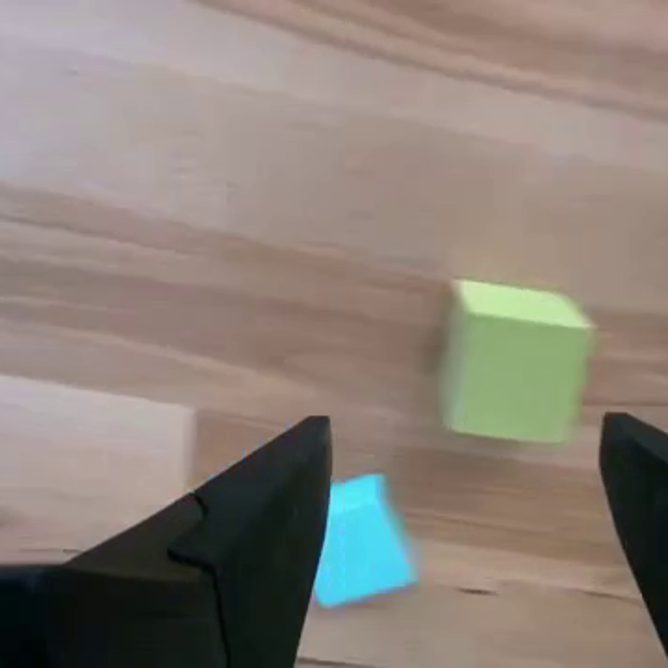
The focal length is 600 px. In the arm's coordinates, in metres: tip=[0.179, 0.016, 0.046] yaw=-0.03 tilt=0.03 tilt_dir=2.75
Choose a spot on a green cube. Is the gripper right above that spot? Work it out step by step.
Green cube: at (516, 359)
Going straight down, the gripper lands at: (466, 371)
Gap right in the picture ≈ 0.011 m
Gap up in the picture ≈ 0.003 m
Picture right, in the arm's axes = (cos(yaw), sin(yaw)) = (cos(-0.03), sin(-0.03)) = (1.000, -0.030)
Picture up, in the arm's axes = (-sin(yaw), cos(yaw)) = (0.030, 1.000)
Move = gap right × picture right + gap up × picture up = 0.011 × (1.000, -0.030) + 0.003 × (0.030, 1.000) = (0.011, 0.003) m
Goal = tip + move = (0.179, 0.016) + (0.011, 0.003) = (0.190, 0.019) m
Distance to move = √(0.011² + 0.003²) = 0.011 m
Lined up (within 0.02 m)? 0.011 < 0.02, so yes
